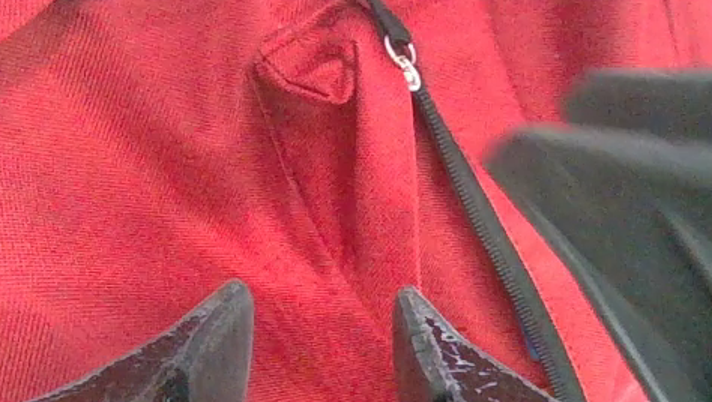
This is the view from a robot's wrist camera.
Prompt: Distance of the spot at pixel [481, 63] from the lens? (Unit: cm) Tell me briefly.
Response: Roughly 22.4 centimeters from the viewpoint.

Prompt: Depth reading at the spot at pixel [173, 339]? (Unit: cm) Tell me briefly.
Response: I'd say 10.4 centimeters.

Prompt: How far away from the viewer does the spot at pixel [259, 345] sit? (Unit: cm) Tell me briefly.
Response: About 20.5 centimeters.

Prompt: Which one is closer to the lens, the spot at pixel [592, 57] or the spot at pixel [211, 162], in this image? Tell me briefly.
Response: The spot at pixel [211, 162] is the nearer one.

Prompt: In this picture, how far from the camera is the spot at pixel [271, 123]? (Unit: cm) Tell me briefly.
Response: About 20.0 centimeters.

